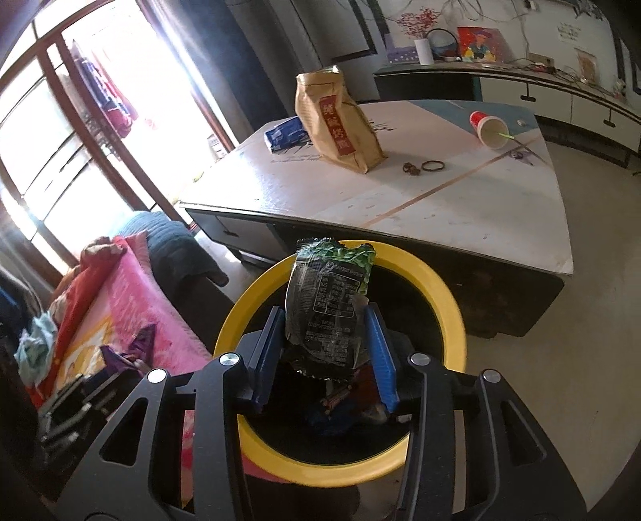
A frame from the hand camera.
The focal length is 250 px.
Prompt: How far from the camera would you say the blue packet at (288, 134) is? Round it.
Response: About 0.82 m

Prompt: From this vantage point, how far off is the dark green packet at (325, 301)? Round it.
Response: About 0.12 m

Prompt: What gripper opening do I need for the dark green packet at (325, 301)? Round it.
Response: About 0.04 m

